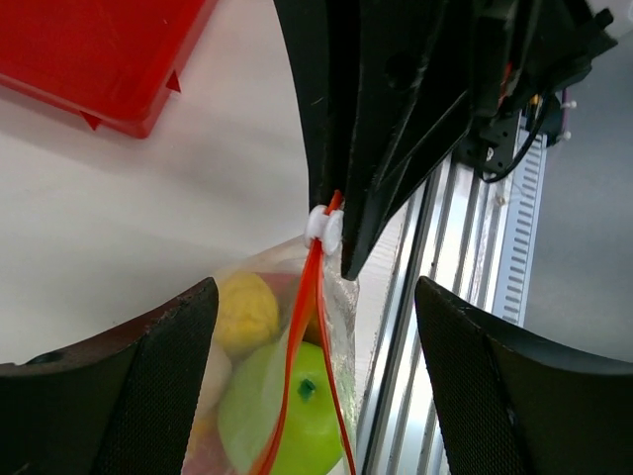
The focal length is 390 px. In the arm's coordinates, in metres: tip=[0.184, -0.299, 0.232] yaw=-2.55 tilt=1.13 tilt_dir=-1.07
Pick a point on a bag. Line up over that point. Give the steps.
Bag: at (267, 309)
Where the gripper would land: (315, 286)
Error right in the image ≈ -0.012 m
Error up in the image ≈ -0.002 m
Image right, in the arm's axes = (cos(yaw), sin(yaw)) = (cos(-2.55), sin(-2.55)) = (-0.830, -0.558)
Image up, in the arm's axes = (-sin(yaw), cos(yaw)) = (0.558, -0.830)
Move = error right × image right + error up × image up = -0.012 × (-0.830, -0.558) + (-0.002) × (0.558, -0.830) = (0.009, 0.008) m
New position = tip + move = (0.184, -0.299) + (0.009, 0.008) = (0.193, -0.291) m
Length of the move = √(0.009² + 0.008²) = 0.012 m
Lined up already (within 0.02 m)? 0.012 < 0.02, so yes
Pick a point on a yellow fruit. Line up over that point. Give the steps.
Yellow fruit: at (247, 326)
Where the gripper would land: (315, 286)
Error right in the image ≈ -0.024 m
Error up in the image ≈ -0.013 m
Image right, in the arm's axes = (cos(yaw), sin(yaw)) = (cos(-2.55), sin(-2.55)) = (-0.830, -0.558)
Image up, in the arm's axes = (-sin(yaw), cos(yaw)) = (0.558, -0.830)
Move = error right × image right + error up × image up = -0.024 × (-0.830, -0.558) + (-0.013) × (0.558, -0.830) = (0.013, 0.024) m
New position = tip + move = (0.184, -0.299) + (0.013, 0.024) = (0.197, -0.275) m
Length of the move = √(0.013² + 0.024²) = 0.027 m
Lined up already (within 0.02 m)? 0.027 ≥ 0.02, so no
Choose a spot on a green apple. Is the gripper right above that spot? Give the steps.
Green apple: at (311, 450)
Where the gripper would land: (315, 286)
Error right in the image ≈ 0.011 m
Error up in the image ≈ -0.079 m
Image right, in the arm's axes = (cos(yaw), sin(yaw)) = (cos(-2.55), sin(-2.55)) = (-0.830, -0.558)
Image up, in the arm's axes = (-sin(yaw), cos(yaw)) = (0.558, -0.830)
Move = error right × image right + error up × image up = 0.011 × (-0.830, -0.558) + (-0.079) × (0.558, -0.830) = (-0.053, 0.059) m
New position = tip + move = (0.184, -0.299) + (-0.053, 0.059) = (0.131, -0.240) m
Length of the move = √((-0.053)² + 0.059²) = 0.079 m
Lined up (within 0.02 m)? 0.079 ≥ 0.02, so no
